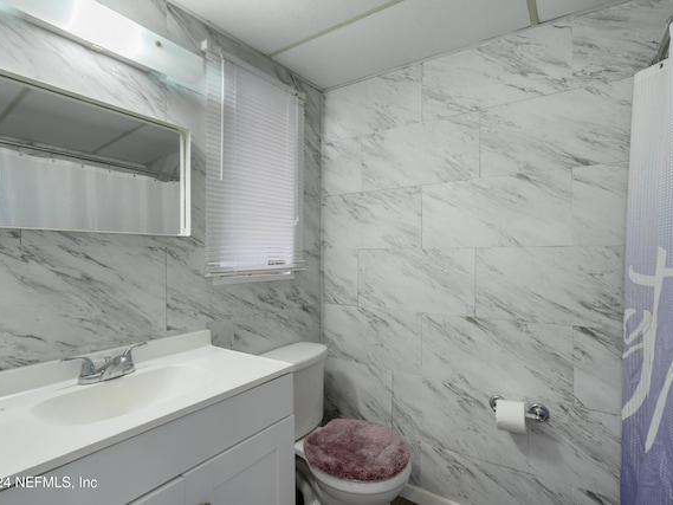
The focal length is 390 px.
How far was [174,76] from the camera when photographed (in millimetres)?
1544

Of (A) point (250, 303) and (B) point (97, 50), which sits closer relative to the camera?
(B) point (97, 50)

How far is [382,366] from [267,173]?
1.16 meters

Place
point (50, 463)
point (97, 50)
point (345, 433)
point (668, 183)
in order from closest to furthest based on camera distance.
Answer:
point (50, 463), point (668, 183), point (97, 50), point (345, 433)

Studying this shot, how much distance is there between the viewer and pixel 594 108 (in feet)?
5.06

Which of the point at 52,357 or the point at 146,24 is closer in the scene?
the point at 52,357

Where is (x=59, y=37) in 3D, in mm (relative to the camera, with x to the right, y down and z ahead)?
(-889, -693, 1288)

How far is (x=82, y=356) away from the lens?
130cm

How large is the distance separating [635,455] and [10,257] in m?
2.07

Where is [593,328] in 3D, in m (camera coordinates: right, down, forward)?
(1.02, 0.30, 1.54)

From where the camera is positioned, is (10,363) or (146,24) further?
(146,24)

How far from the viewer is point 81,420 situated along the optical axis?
1200 millimetres

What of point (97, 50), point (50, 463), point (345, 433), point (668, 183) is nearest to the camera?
point (50, 463)

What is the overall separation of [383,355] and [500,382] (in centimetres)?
59

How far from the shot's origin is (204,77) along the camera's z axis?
5.50 ft

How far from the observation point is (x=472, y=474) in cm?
179

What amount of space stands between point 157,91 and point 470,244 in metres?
1.46

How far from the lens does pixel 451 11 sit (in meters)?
1.59

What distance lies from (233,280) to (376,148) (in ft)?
3.33

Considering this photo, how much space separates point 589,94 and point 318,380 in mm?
1729

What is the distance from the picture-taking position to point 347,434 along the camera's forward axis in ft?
5.63

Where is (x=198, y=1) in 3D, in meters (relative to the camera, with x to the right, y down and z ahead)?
(-0.55, -0.99, 1.57)

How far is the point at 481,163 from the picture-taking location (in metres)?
1.78
